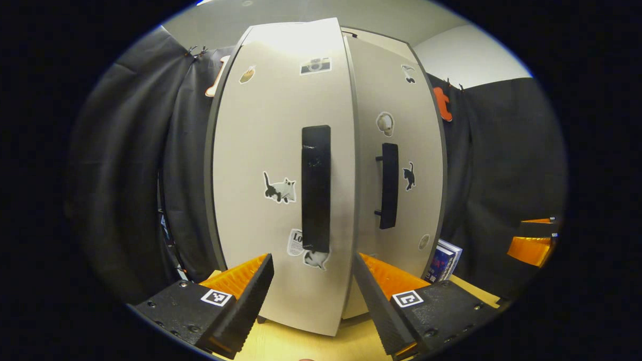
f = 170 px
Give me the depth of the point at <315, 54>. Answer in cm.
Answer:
About 15.2 cm.
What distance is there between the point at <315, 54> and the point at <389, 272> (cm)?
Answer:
26.2 cm or so.
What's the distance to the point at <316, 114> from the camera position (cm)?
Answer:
Maybe 15.4 cm.
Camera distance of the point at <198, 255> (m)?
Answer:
Approximately 0.524 m.
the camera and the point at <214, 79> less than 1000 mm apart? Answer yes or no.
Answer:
Yes.
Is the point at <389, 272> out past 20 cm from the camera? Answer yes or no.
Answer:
No.
